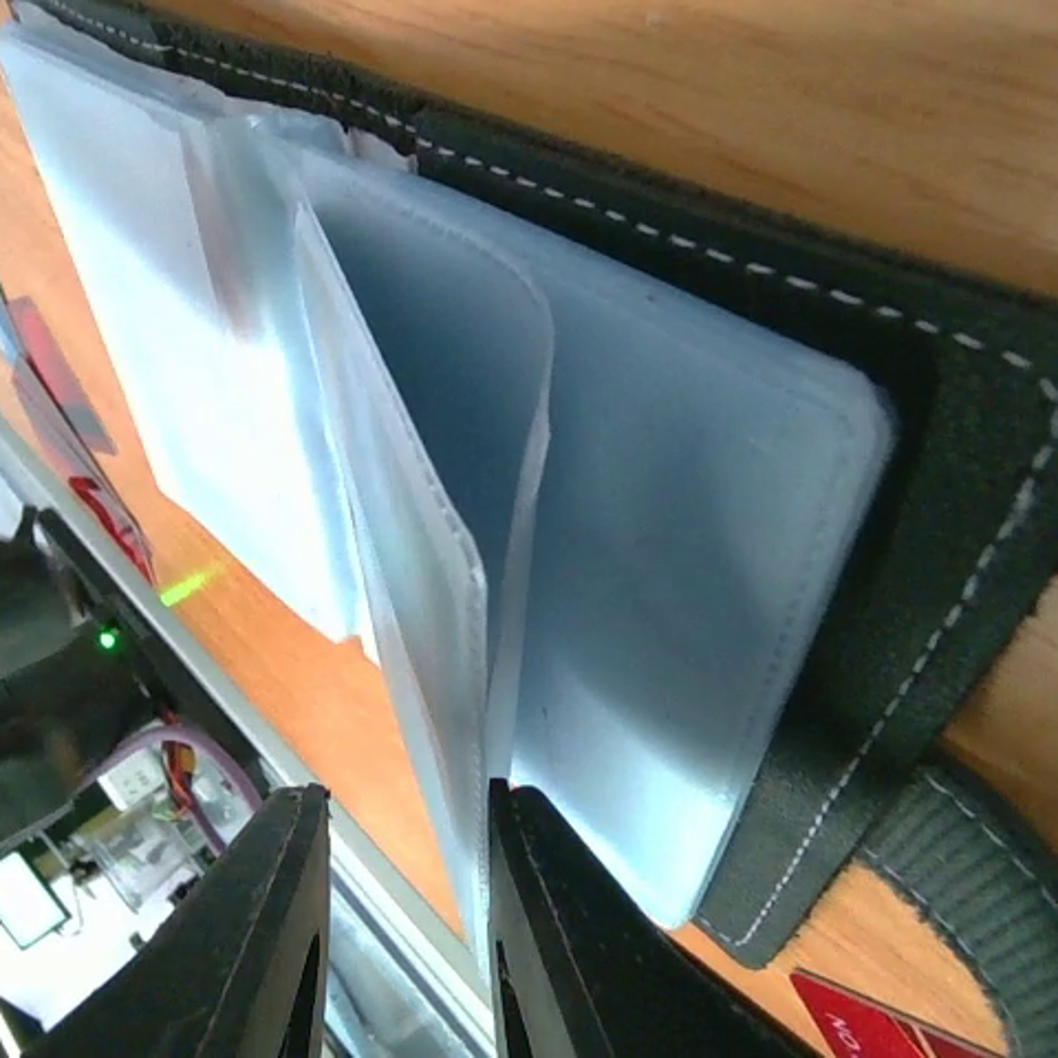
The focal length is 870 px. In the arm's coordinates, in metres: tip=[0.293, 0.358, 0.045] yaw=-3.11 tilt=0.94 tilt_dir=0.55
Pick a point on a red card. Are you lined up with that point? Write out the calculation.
Red card: at (856, 1026)
Spot straight below the gripper: (473, 775)
Offset right in the image ≈ 0.047 m
Offset up in the image ≈ -0.032 m
Image right, in the arm's axes = (cos(yaw), sin(yaw)) = (cos(-3.11), sin(-3.11)) = (-1.000, -0.032)
Image up, in the arm's axes = (-sin(yaw), cos(yaw)) = (0.032, -1.000)
Move = offset right × image right + offset up × image up = 0.047 × (-1.000, -0.032) + (-0.032) × (0.032, -1.000) = (-0.048, 0.030) m
Goal = tip + move = (0.293, 0.358) + (-0.048, 0.030) = (0.245, 0.388) m
Distance to move = √((-0.048)² + 0.030²) = 0.057 m
Lined up (within 0.02 m)? 0.057 ≥ 0.02, so no
